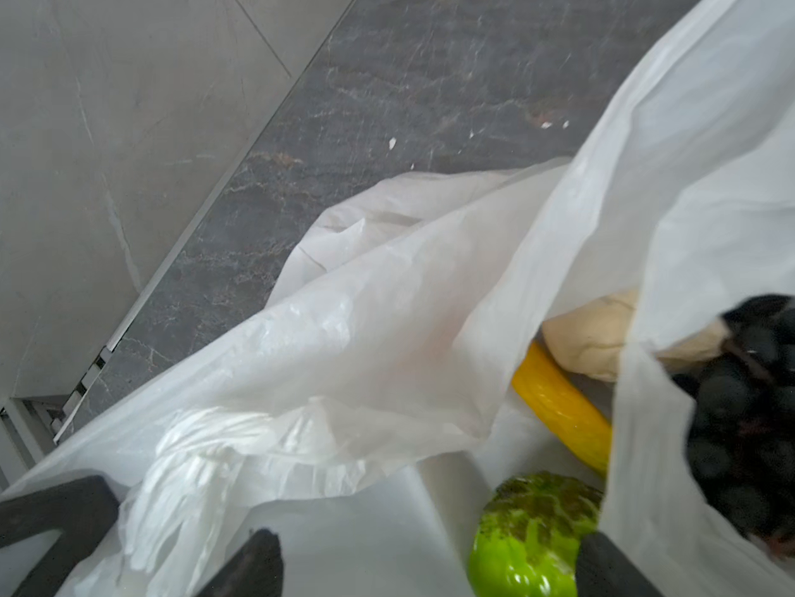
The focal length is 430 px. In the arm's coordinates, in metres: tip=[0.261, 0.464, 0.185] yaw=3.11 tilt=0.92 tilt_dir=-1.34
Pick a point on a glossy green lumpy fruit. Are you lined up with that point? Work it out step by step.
Glossy green lumpy fruit: pixel (542, 510)
Where the gripper would land if it went straight down: (508, 523)
Gap right in the picture ≈ 0.016 m
Gap up in the picture ≈ 0.005 m
Picture right, in the arm's axes = (cos(yaw), sin(yaw)) = (cos(3.11), sin(3.11)) = (-1.000, 0.032)
Picture up, in the arm's axes = (-sin(yaw), cos(yaw)) = (-0.032, -1.000)
Move = gap right × picture right + gap up × picture up = 0.016 × (-1.000, 0.032) + 0.005 × (-0.032, -1.000) = (-0.016, -0.004) m
New position = tip + move = (0.261, 0.464) + (-0.016, -0.004) = (0.245, 0.460) m
Length of the move = √((-0.016)² + (-0.004)²) = 0.016 m
Lined up (within 0.02 m)? 0.016 < 0.02, so yes
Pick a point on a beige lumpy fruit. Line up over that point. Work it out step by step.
Beige lumpy fruit: pixel (585, 333)
Where the gripper would land if it went straight down: (508, 523)
Gap right in the picture ≈ 0.045 m
Gap up in the picture ≈ 0.079 m
Picture right, in the arm's axes = (cos(yaw), sin(yaw)) = (cos(3.11), sin(3.11)) = (-1.000, 0.032)
Picture up, in the arm's axes = (-sin(yaw), cos(yaw)) = (-0.032, -1.000)
Move = gap right × picture right + gap up × picture up = 0.045 × (-1.000, 0.032) + 0.079 × (-0.032, -1.000) = (-0.048, -0.078) m
New position = tip + move = (0.261, 0.464) + (-0.048, -0.078) = (0.213, 0.386) m
Length of the move = √((-0.048)² + (-0.078)²) = 0.092 m
Lined up to begin with (within 0.02 m)? 0.092 ≥ 0.02, so no
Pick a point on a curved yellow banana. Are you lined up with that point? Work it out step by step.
Curved yellow banana: pixel (572, 418)
Where the gripper would land if it went straight down: (508, 523)
Gap right in the picture ≈ 0.033 m
Gap up in the picture ≈ 0.043 m
Picture right, in the arm's axes = (cos(yaw), sin(yaw)) = (cos(3.11), sin(3.11)) = (-1.000, 0.032)
Picture up, in the arm's axes = (-sin(yaw), cos(yaw)) = (-0.032, -1.000)
Move = gap right × picture right + gap up × picture up = 0.033 × (-1.000, 0.032) + 0.043 × (-0.032, -1.000) = (-0.034, -0.042) m
New position = tip + move = (0.261, 0.464) + (-0.034, -0.042) = (0.227, 0.422) m
Length of the move = √((-0.034)² + (-0.042)²) = 0.054 m
Lined up (within 0.02 m)? 0.054 ≥ 0.02, so no
